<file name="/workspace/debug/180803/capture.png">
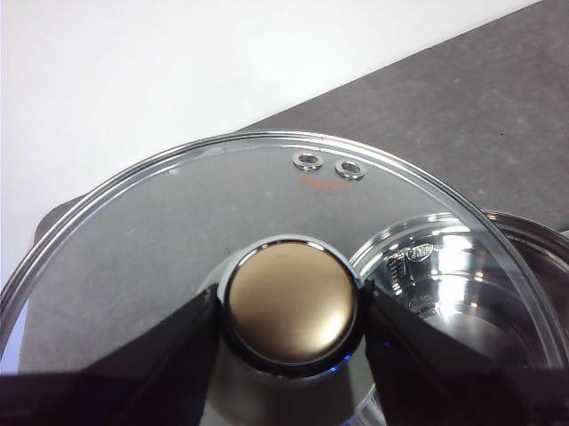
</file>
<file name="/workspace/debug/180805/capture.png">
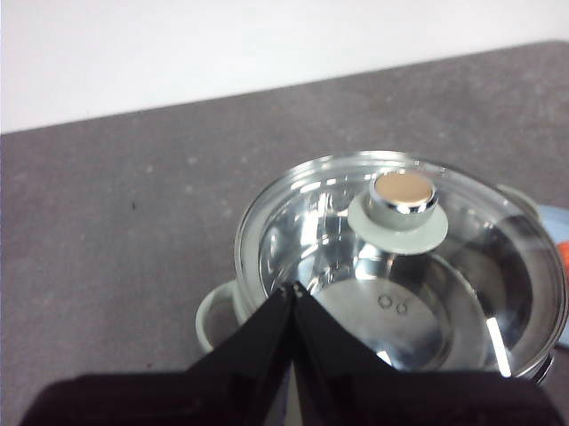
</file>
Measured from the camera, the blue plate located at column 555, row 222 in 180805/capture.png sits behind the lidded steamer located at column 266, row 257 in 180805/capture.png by 6 inches.
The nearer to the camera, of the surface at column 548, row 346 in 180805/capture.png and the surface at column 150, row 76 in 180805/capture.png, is the surface at column 548, row 346 in 180805/capture.png.
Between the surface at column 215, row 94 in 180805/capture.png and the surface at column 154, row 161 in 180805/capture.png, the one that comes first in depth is the surface at column 154, row 161 in 180805/capture.png.
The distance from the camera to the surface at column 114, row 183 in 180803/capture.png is 7 inches.
